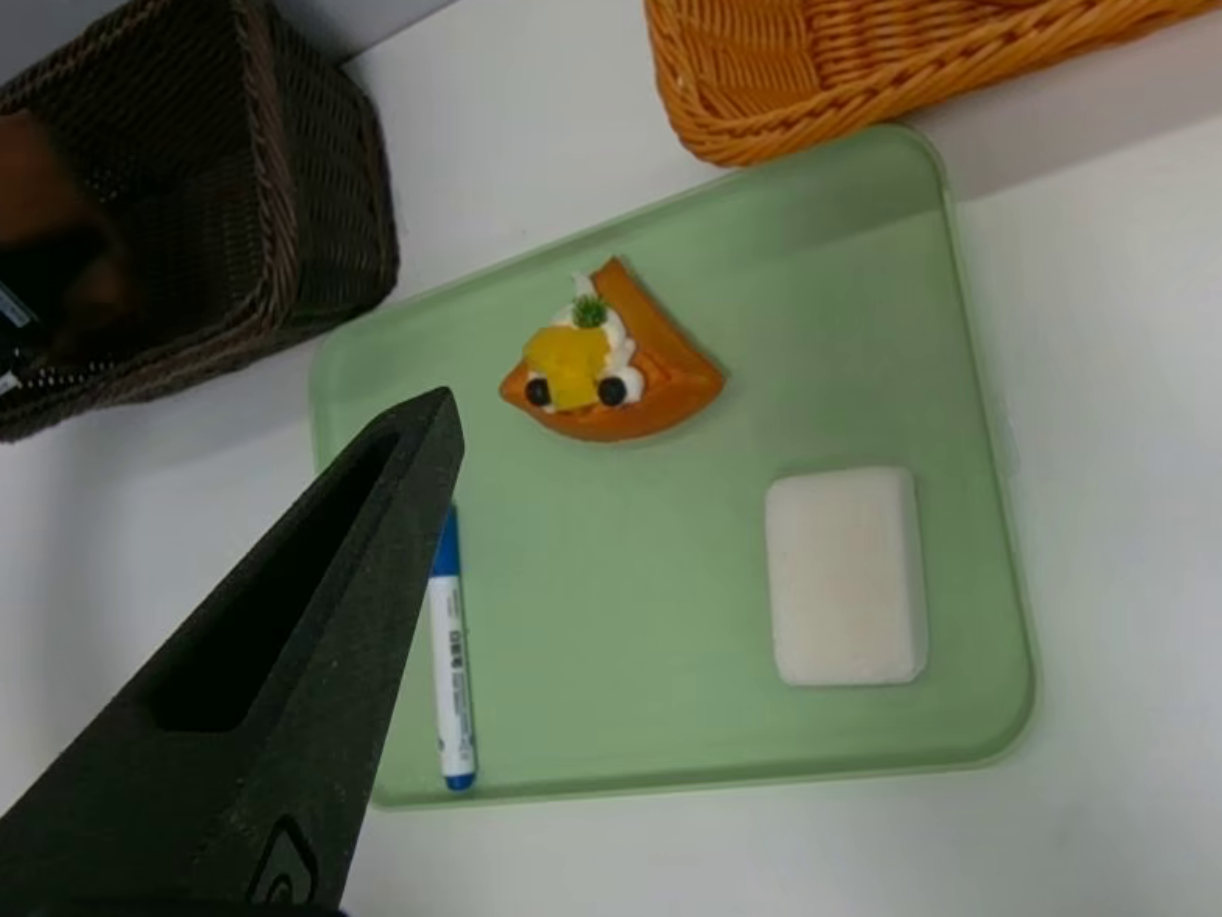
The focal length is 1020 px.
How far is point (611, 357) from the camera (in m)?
0.44
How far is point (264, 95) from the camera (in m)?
0.48
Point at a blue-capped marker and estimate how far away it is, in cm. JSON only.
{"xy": [466, 747], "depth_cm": 50.9}
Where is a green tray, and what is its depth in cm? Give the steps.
Position in the image: (632, 696)
Opposite edges: (616, 222), (713, 783)
Apparent size = √((713 − 616)² + (783 − 222)²) = 569 px
Physical size ≈ 27.0 cm
Distance from the camera = focal length × physical size / apparent size = 1020 × 27.0 / 569 = 48.4 cm
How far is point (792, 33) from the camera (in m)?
0.44
